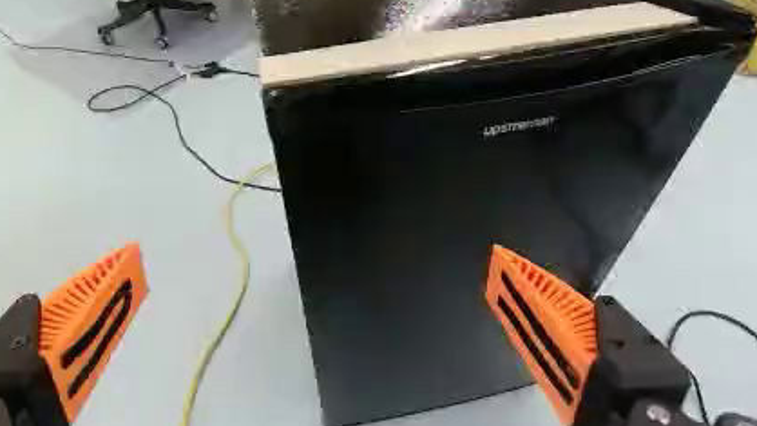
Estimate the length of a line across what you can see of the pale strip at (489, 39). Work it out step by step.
Actual span ≈ 42.6 cm
Edge pixels: (259, 70), (686, 14)
Span in the image = √((686 − 259)² + (70 − 14)²) = 431 px
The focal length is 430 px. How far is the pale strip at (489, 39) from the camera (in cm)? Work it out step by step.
Distance from the camera = focal length × actual span ÷ span in the image = 430 × 42.6 ÷ 431 = 42.5 cm
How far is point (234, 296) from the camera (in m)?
1.129
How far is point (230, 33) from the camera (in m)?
2.394
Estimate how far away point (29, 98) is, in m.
1.979
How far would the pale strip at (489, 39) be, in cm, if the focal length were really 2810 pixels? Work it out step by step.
Distance from the camera = focal length × actual span ÷ span in the image = 2810 × 42.6 ÷ 431 = 277.7 cm
